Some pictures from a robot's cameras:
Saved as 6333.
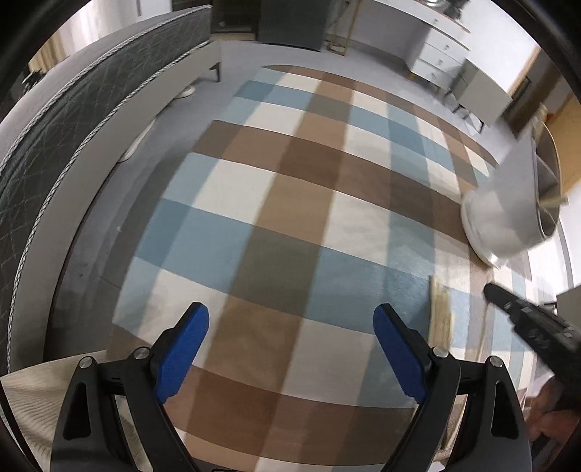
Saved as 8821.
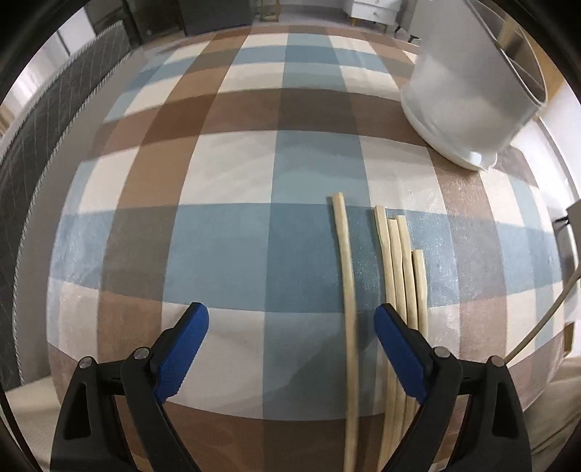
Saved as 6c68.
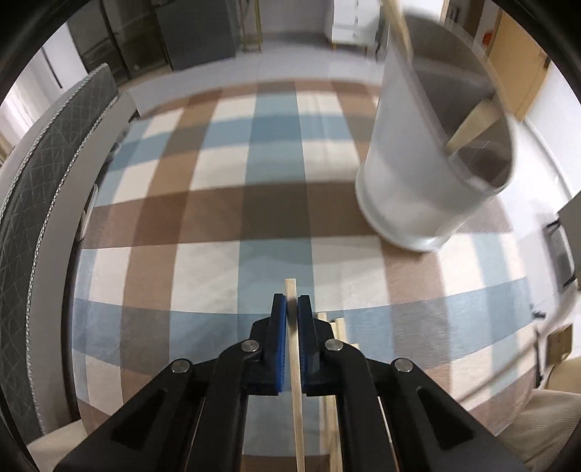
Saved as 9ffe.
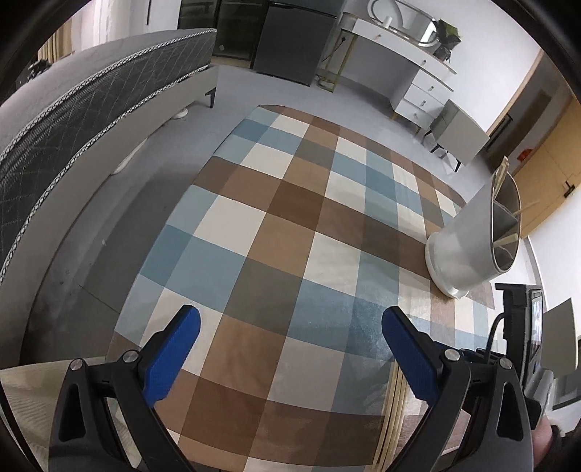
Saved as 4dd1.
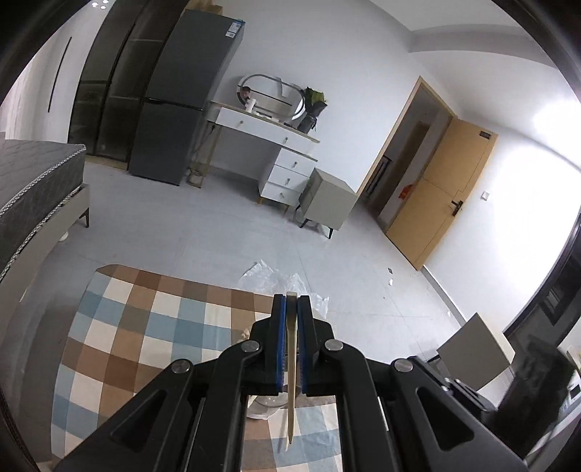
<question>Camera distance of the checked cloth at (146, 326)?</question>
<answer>Along the camera's viewing axis, the checked cloth at (146, 326) is 366 millimetres out.</answer>
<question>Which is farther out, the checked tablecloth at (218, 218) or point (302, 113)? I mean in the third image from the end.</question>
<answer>Checking the checked tablecloth at (218, 218) against point (302, 113), the farther from the camera turns out to be point (302, 113).</answer>
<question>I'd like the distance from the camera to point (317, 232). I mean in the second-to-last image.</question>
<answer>The distance from the camera to point (317, 232) is 264 millimetres.</answer>
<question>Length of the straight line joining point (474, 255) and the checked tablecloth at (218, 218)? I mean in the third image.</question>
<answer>The vector from point (474, 255) to the checked tablecloth at (218, 218) has a length of 286 millimetres.</answer>
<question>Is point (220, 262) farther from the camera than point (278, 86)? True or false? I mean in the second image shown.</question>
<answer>false</answer>
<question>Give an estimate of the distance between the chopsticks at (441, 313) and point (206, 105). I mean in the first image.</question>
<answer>The Euclidean distance from the chopsticks at (441, 313) to point (206, 105) measures 1010 millimetres.</answer>
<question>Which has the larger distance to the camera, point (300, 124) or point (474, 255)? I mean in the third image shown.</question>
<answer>Comparing point (474, 255) and point (300, 124), the more distant object is point (300, 124).</answer>
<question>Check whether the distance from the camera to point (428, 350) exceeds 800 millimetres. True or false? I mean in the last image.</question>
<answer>true</answer>
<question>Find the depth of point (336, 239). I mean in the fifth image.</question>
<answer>From the lens, point (336, 239) is about 2067 millimetres away.</answer>
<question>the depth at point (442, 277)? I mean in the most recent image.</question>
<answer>The camera sees point (442, 277) at a depth of 2206 millimetres.</answer>
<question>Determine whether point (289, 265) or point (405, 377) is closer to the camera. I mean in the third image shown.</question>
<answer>Between point (289, 265) and point (405, 377), the one closer to the camera is point (405, 377).</answer>
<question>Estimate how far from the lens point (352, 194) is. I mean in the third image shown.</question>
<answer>Point (352, 194) appears at a camera distance of 220 millimetres.</answer>
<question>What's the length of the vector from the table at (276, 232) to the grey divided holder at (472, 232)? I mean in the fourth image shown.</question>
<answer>The straight-line distance between the table at (276, 232) and the grey divided holder at (472, 232) is 240 millimetres.</answer>
